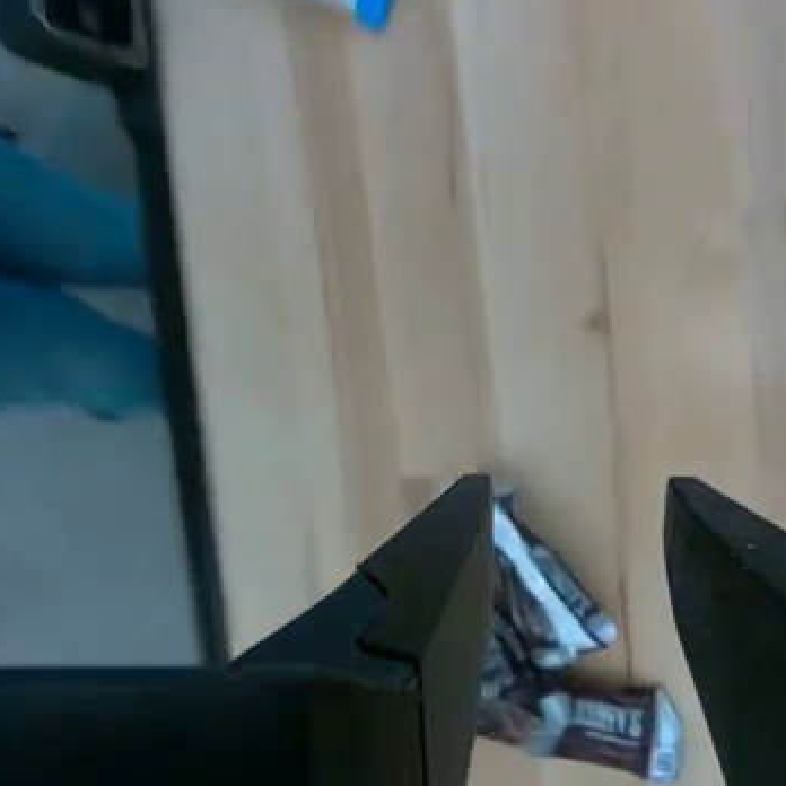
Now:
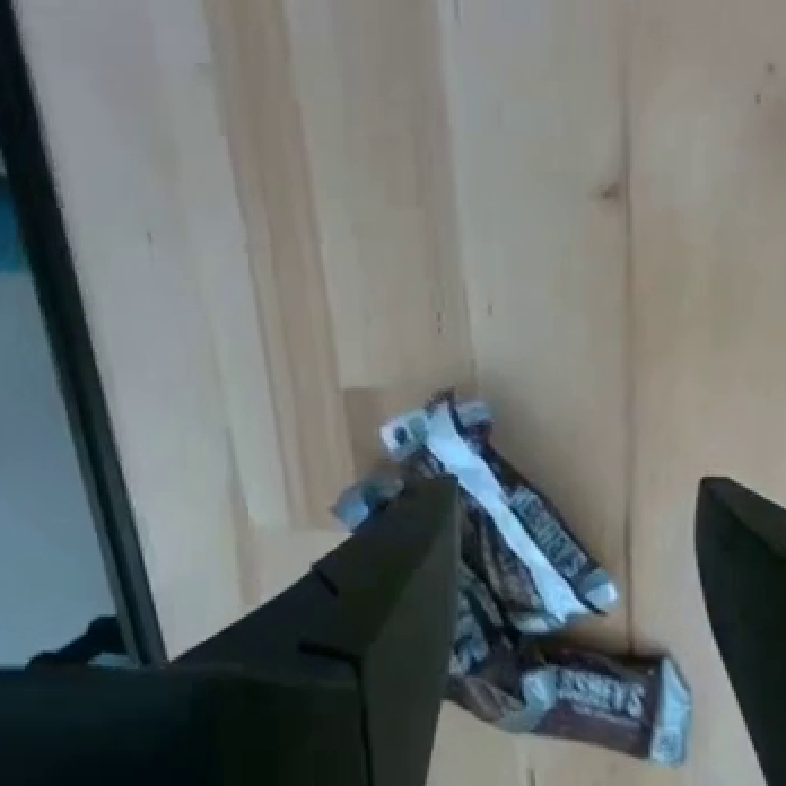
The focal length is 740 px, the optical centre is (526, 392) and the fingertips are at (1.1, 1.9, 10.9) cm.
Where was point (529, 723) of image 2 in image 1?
[548, 746]
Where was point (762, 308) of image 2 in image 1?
[707, 402]
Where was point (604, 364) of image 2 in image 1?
[597, 451]
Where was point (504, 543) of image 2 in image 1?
[526, 587]
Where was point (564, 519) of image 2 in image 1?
[572, 572]
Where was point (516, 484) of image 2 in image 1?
[534, 544]
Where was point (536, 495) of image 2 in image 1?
[550, 553]
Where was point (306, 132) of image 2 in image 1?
[380, 289]
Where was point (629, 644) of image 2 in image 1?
[628, 678]
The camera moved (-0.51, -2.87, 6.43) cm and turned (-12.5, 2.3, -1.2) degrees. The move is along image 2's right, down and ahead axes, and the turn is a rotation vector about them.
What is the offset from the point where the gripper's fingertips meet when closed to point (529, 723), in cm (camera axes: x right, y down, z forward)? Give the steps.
In image 1: (548, 746)
Lens distortion: small
Corrected for the turn = (548, 746) rotated by (12.5, -2.3, 1.2) degrees = (512, 564)
Shift in y = 564 - 723 = -159 px
Pixels from centre = 564 - 392 = 172 px
Depth = (focal length × move down - pixels from centre × move ahead) / shift = (740 × (-2.87) - 172 × 6.43) / (-159) = (-2123.8 - 1105.96) / (-159) = -3229.76 / (-159) = 20.3 cm
Right of the camera = (x - centre x) × depth / focal length = (529 - 526) × 20.3 / 740 = 0.1 cm
Down from the camera = (y - centre y) × depth / focal length = (723 - 392) × 20.3 / 740 = 9.1 cm
From the fingertips = (right, down, depth) - fingertips = (0.1, 9.1, 20.3) - (1.1, 1.9, 10.9) = (-1.0, 7.2, 9.4) cm
Between the fingers? no
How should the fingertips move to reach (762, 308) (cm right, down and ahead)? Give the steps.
In image 1: (707, 402)
Lens distortion: small
Corrected for the turn = (707, 402) rotated by (12.5, -2.3, 1.2) degrees = (681, 243)
Shift in x = 681 - 762 = -81 px
Pixels from centre = 681 - 526 = 155 px
Depth = (focal length × move right - pixels from centre × move ahead) / shift = (740 × (-0.51) - 155 × 6.43) / (-81) = (-377.4 - 996.65) / (-81) = -1374.05 / (-81) = 17.0 cm
Right of the camera = (x - centre x) × depth / focal length = (762 - 526) × 17.0 / 740 = 5.4 cm
Down from the camera = (y - centre y) × depth / focal length = (308 - 392) × 17.0 / 740 = -1.9 cm
From the fingertips = (right, down, depth) - fingertips = (5.4, -1.9, 17.0) - (1.1, 1.9, 10.9) = (4.3, -3.8, 6.1) cm
Between the fingers? no
